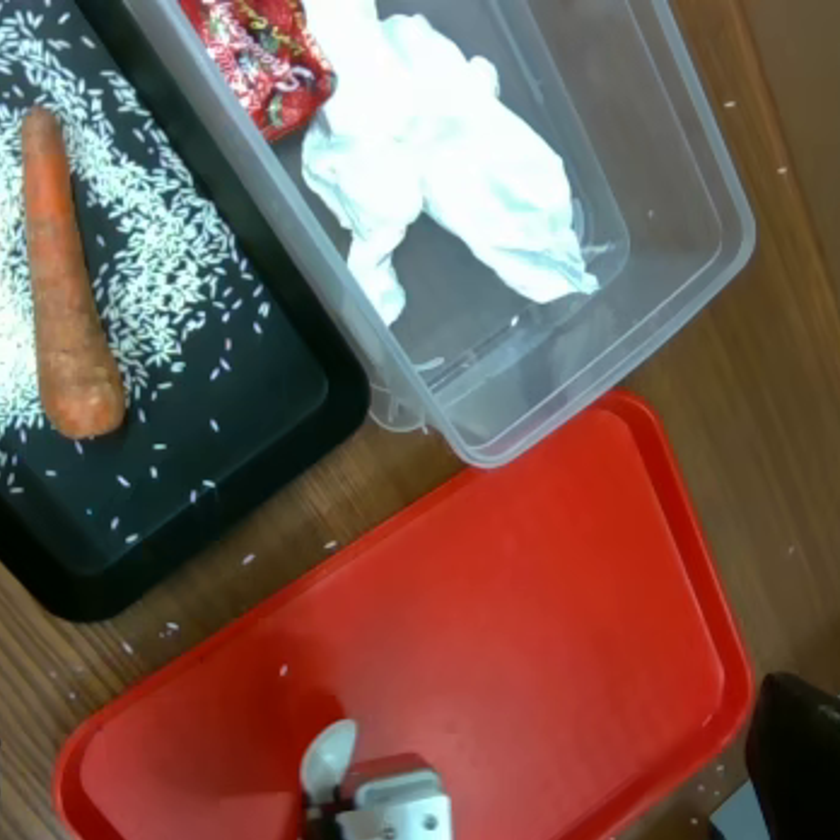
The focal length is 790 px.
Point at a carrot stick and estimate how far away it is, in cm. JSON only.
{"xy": [80, 397], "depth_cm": 34.3}
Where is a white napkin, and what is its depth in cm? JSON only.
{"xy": [418, 146], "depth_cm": 37.5}
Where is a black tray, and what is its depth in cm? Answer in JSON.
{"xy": [286, 406], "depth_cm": 41.5}
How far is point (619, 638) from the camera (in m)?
0.526
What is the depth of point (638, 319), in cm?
36.8
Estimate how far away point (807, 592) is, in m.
0.583
